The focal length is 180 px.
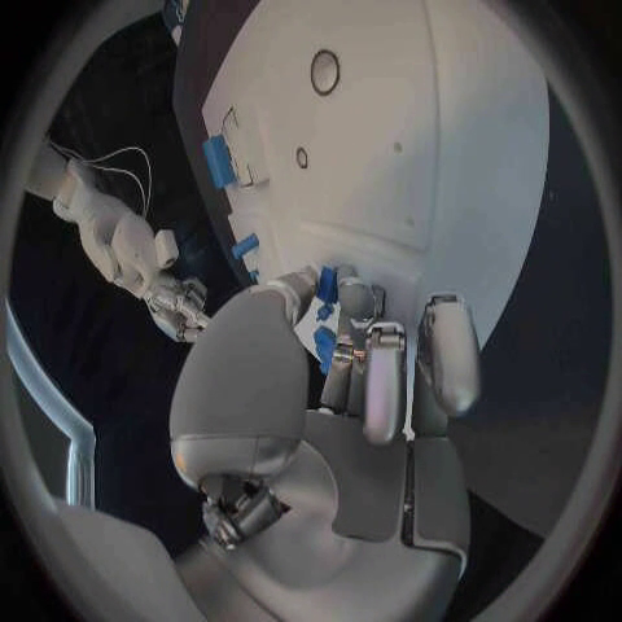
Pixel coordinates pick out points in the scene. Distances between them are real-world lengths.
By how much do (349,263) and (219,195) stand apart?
355mm

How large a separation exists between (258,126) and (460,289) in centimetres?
19.7

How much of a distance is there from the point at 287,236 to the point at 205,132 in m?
0.286

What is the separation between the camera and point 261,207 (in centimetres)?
20.6

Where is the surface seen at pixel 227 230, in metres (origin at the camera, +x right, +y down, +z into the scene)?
(-0.224, -0.165, 0.406)

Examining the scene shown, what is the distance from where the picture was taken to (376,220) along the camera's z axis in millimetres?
97

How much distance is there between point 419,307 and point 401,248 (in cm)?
3.5

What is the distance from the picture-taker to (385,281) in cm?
11.6

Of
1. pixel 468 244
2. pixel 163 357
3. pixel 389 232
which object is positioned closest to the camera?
pixel 468 244

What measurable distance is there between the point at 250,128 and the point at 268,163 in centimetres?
3.5

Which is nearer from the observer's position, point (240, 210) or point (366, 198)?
point (366, 198)

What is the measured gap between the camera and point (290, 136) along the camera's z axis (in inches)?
4.31

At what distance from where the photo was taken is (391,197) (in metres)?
0.082

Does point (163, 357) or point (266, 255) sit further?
point (163, 357)

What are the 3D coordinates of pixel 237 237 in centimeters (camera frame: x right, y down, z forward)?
(-14.7, -11.1, 31.1)

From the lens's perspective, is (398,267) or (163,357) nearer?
(398,267)

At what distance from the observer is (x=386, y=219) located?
0.299 ft

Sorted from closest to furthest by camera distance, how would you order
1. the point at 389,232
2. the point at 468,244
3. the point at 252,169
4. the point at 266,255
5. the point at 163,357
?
the point at 468,244 < the point at 389,232 < the point at 252,169 < the point at 266,255 < the point at 163,357

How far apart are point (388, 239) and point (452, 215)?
0.136ft

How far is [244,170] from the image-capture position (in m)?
0.158

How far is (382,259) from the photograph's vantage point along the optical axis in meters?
0.110

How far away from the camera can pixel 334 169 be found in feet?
0.323

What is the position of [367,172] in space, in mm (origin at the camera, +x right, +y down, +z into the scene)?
(30, -61, 85)
